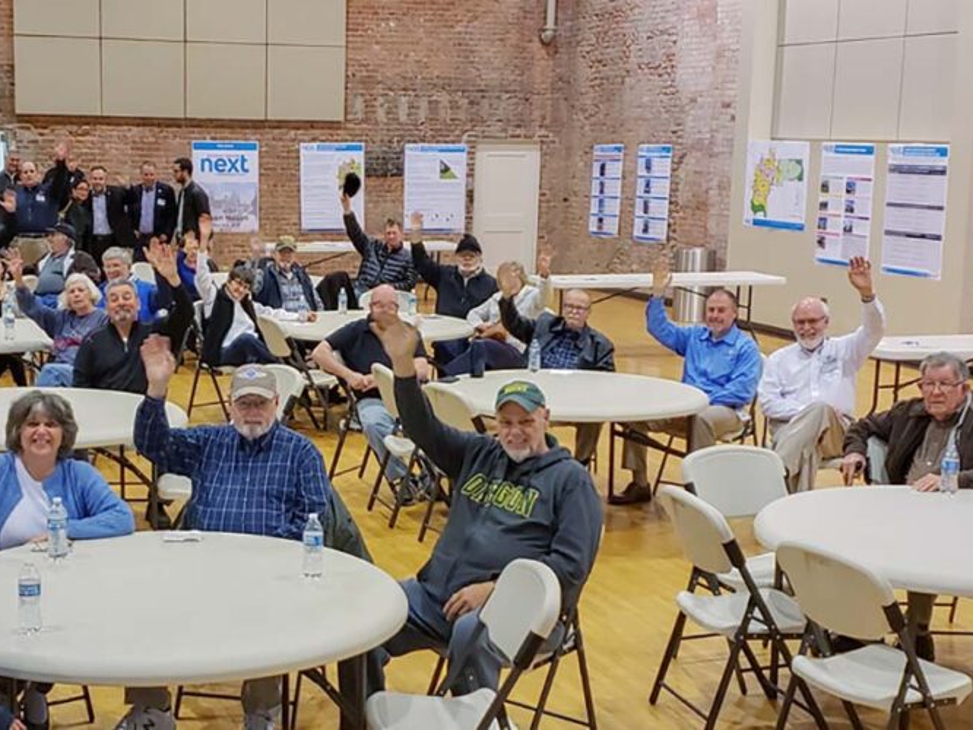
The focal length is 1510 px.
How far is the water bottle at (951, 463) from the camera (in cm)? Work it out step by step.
Edge pixels: (952, 433), (951, 493)
Actual size ≈ 21.3 cm
Size in the image = sqrt((952 - 951)^2 + (493 - 433)^2) = 60 px
Depth = focal length * actual size / size in the image = 1510 * 21.3 / 60 = 536.0 cm
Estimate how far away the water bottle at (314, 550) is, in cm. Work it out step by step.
Edge pixels: (313, 513), (314, 579)
Actual size ≈ 18.5 cm
Size in the image = sqrt((314 - 313)^2 + (579 - 513)^2) = 66 px
Depth = focal length * actual size / size in the image = 1510 * 18.5 / 66 = 423.3 cm
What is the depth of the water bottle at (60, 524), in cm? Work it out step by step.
Edge pixels: (58, 496), (59, 558)
Actual size ≈ 17.7 cm
Size in the image = sqrt((59 - 58)^2 + (558 - 496)^2) = 62 px
Depth = focal length * actual size / size in the image = 1510 * 17.7 / 62 = 431.1 cm
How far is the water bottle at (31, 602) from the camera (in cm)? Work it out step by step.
Edge pixels: (29, 562), (29, 633)
Actual size ≈ 17.4 cm
Size in the image = 633 - 562 = 71 px
Depth = focal length * actual size / size in the image = 1510 * 17.4 / 71 = 370.1 cm
